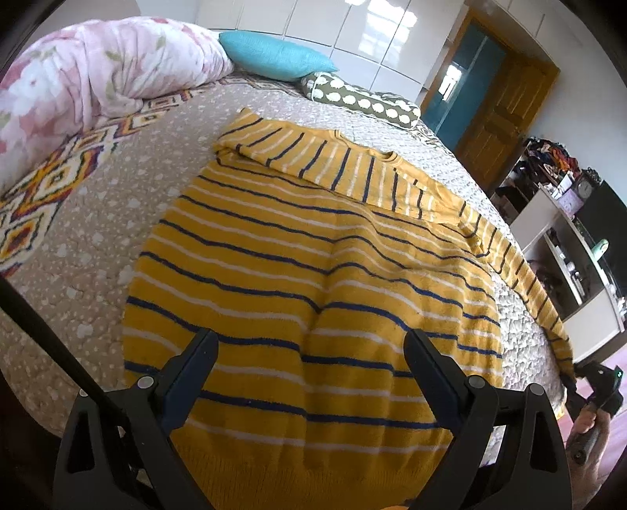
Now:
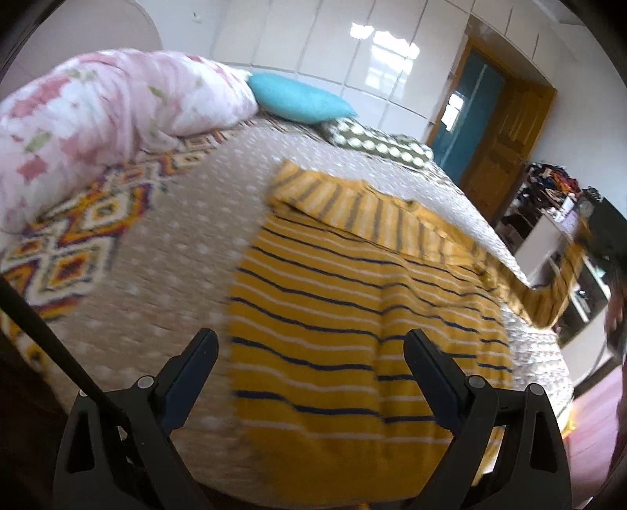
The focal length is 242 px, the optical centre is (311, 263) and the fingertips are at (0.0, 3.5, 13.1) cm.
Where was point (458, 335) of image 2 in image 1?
[433, 307]
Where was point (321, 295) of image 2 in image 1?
[251, 248]
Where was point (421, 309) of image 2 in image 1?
[384, 270]
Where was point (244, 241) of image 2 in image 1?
[177, 191]
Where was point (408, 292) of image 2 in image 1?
[368, 248]
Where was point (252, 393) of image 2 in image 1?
[137, 366]
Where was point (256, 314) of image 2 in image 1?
[162, 270]
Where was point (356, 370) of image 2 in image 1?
[273, 347]
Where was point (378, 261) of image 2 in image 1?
[334, 210]
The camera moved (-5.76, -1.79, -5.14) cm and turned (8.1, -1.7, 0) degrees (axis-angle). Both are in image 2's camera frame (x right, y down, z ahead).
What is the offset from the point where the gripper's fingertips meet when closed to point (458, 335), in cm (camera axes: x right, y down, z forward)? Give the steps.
Same point in image 1: (433, 307)
Lens distortion: too large to triangulate
Estimated depth ≈ 24.5 cm
Right of the camera ≈ 17.8 cm
Down from the camera ≈ 8.7 cm
From the fingertips = (right, down, depth) - fingertips = (17.8, 8.7, 24.5) - (0.0, 3.5, 13.1) = (17.8, 5.2, 11.4) cm
Would the fingertips close on that exact spot? no
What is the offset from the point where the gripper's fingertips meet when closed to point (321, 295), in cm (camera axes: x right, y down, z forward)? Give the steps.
Same point in image 1: (251, 248)
Lens distortion: small
Corrected for the turn = (251, 248) rotated by (-8.1, 1.7, 0) degrees = (259, 282)
Disparity in x = 259 - 321 = -62 px
Pixels from centre = 259 - 311 = -52 px
Depth = (focal length * move right - pixels from centre * move ahead) / disparity = (242 * (-5.76) - (-52) * (-5.14)) / (-62) = (-1393.92 - 267.28) / (-62) = -1661.2 / (-62) = 26.8 cm
Right of the camera = (x - centre x) * depth / focal length = (321 - 311) * 26.8 / 242 = 1.1 cm
Down from the camera = (y - centre y) * depth / focal length = (295 - 263) * 26.8 / 242 = 3.5 cm
From the fingertips = (right, down, depth) - fingertips = (1.1, 3.5, 26.8) - (0.0, 3.5, 13.1) = (1.1, 0.0, 13.7) cm
Would the fingertips close on that exact spot? no
